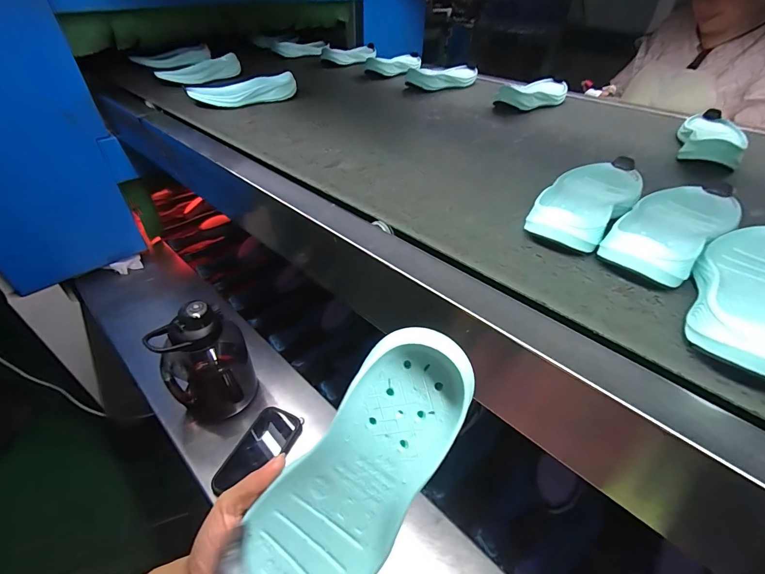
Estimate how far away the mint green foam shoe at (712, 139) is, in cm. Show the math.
Edges: (677, 139), (747, 139)
Physical span across the line of sight ≈ 11.0 cm
Span in pixels = 747 − 677 = 70 px
Focal length ≈ 370 px
Distance from the camera = focal length × physical span ÷ span in pixels = 370 × 11.0 ÷ 70 = 58.1 cm
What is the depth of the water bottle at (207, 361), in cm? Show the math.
Edges: (174, 316), (241, 412)
Physical span across the line of sight ≈ 20.3 cm
Span in pixels = √((241 − 174)² + (412 − 316)²) = 117 px
Distance from the camera = focal length × physical span ÷ span in pixels = 370 × 20.3 ÷ 117 = 64.2 cm
